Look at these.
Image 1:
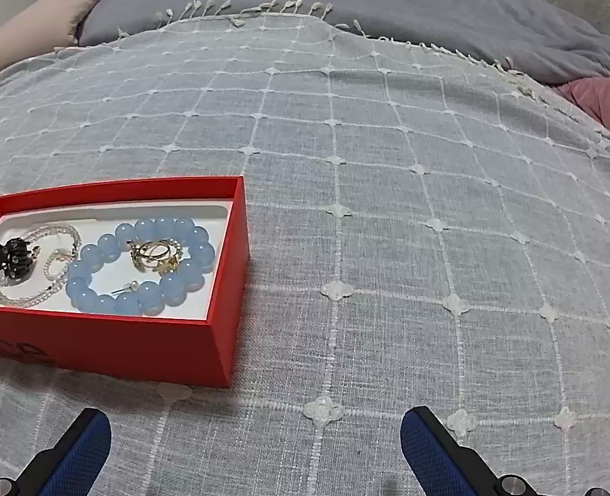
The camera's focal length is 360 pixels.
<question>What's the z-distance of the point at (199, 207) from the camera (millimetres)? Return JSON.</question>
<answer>{"answer_mm": 187}</answer>
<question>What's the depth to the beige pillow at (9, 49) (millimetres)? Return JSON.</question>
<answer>{"answer_mm": 572}</answer>
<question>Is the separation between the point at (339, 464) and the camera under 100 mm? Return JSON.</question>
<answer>{"answer": false}</answer>
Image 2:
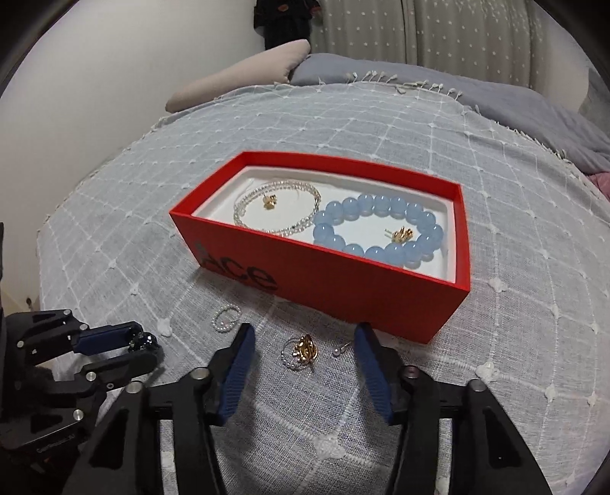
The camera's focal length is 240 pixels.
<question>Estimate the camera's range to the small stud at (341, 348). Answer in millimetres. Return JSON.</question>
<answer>{"answer_mm": 129}</answer>
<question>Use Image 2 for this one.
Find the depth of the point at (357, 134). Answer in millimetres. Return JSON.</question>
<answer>{"answer_mm": 307}</answer>
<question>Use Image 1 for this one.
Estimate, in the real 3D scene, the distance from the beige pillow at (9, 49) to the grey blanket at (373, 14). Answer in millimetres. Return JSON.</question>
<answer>{"answer_mm": 841}</answer>
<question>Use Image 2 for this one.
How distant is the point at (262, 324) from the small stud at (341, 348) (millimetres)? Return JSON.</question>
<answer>{"answer_mm": 52}</answer>
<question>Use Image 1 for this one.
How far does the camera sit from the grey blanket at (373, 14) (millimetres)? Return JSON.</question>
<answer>{"answer_mm": 625}</answer>
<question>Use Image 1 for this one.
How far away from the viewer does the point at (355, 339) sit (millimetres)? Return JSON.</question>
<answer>{"answer_mm": 181}</answer>
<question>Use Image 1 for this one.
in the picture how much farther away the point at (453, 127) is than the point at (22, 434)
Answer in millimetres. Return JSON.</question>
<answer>{"answer_mm": 232}</answer>
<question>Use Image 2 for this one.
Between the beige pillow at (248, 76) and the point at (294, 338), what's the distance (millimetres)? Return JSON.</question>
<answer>{"answer_mm": 938}</answer>
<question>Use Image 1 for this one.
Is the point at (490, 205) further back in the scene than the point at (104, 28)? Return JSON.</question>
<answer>{"answer": false}</answer>
